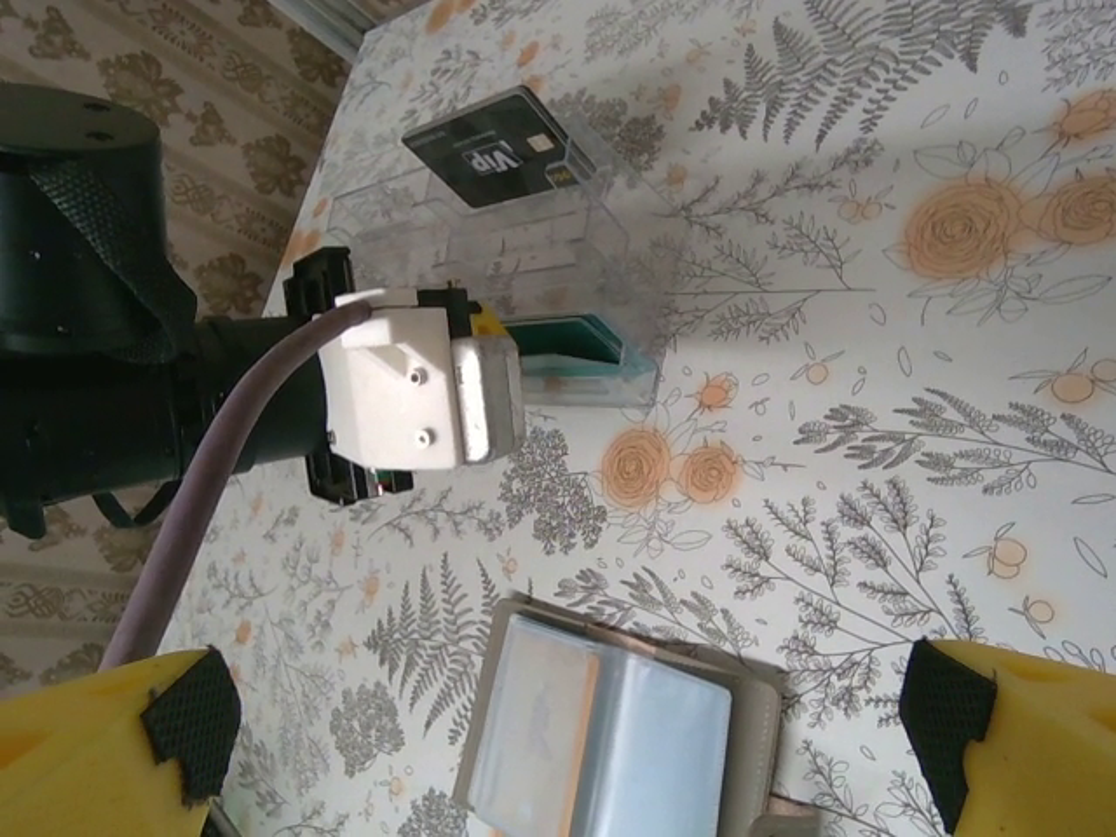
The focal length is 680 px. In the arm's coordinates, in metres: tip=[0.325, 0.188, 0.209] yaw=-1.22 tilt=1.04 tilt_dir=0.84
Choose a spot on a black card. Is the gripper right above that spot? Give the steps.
Black card: pixel (501, 149)
Going straight down, the gripper lands at: (931, 699)
Gap right in the picture ≈ -0.104 m
Gap up in the picture ≈ 0.236 m
Picture right, in the arm's axes = (cos(yaw), sin(yaw)) = (cos(-1.22), sin(-1.22)) = (0.344, -0.939)
Picture up, in the arm's axes = (-sin(yaw), cos(yaw)) = (0.939, 0.344)
Move = gap right · picture right + gap up · picture up = -0.104 · (0.344, -0.939) + 0.236 · (0.939, 0.344) = (0.186, 0.179) m
Goal = tip + move = (0.325, 0.188) + (0.186, 0.179) = (0.511, 0.367) m
Distance to move = √(0.186² + 0.179²) = 0.258 m
Lined up (within 0.02 m)? 0.258 ≥ 0.02, so no
